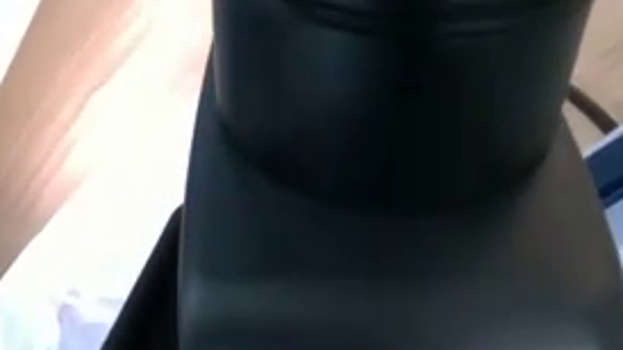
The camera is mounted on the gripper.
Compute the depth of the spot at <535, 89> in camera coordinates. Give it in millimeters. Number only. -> 65
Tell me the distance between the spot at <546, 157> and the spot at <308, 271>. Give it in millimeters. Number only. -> 28
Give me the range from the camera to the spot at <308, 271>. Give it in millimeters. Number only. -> 61
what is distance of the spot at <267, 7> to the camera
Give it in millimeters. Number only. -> 63
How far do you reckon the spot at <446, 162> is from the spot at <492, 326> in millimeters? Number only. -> 14
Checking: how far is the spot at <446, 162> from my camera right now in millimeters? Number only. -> 65
